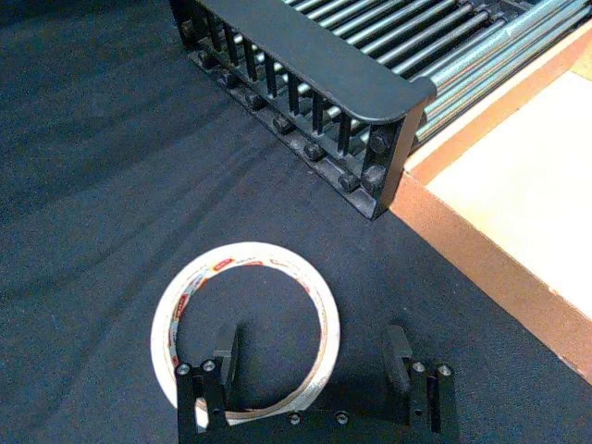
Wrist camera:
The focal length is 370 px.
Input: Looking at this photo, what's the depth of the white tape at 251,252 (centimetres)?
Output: About 20.0 cm.
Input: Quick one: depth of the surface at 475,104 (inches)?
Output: About 8.1 in.
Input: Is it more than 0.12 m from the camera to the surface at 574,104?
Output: Yes.
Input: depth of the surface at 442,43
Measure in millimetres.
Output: About 279 mm.
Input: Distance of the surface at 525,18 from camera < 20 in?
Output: Yes.
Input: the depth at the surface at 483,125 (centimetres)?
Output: About 22.3 cm.
